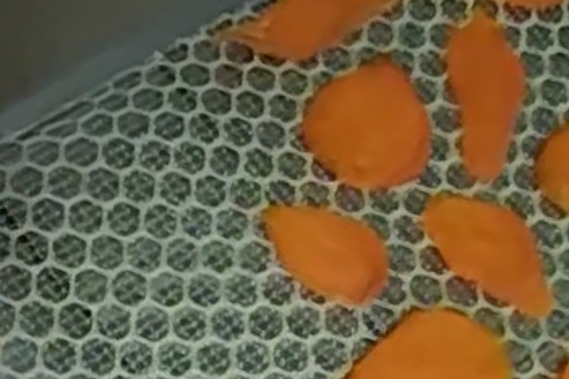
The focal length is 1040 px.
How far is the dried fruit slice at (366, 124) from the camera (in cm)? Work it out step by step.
Endpoints: (377, 60), (377, 189)
Physical size ≈ 7.3 cm
Size in the image = 189 − 60 = 129 px
Distance = focal length × physical size / size in the image = 1040 × 7.3 / 129 = 58.9 cm
